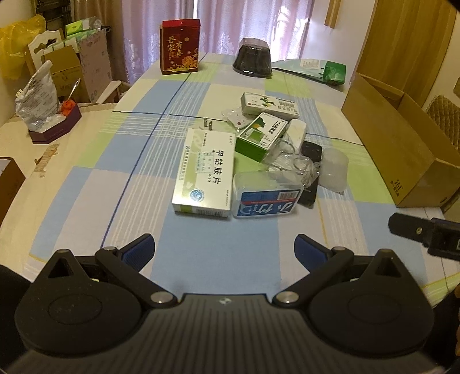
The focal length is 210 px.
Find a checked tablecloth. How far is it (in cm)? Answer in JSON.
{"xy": [86, 184], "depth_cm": 27.2}
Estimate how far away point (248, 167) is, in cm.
33.4
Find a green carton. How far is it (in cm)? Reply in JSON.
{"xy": [260, 135], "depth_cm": 34.6}
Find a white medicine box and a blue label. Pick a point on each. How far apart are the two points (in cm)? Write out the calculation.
White medicine box: at (204, 175), depth ≈ 26.4 cm
Blue label: at (266, 198), depth ≈ 25.1 cm
Gap in the image plane ≈ 7.9 cm
Depth gap = 26.4 - 25.1 = 1.3 cm
Total distance = √(gap in the image plane² + depth gap²) = √(7.9² + 1.3²) = 8.0 cm
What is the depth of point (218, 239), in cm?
24.4
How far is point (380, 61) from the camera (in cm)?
61.7
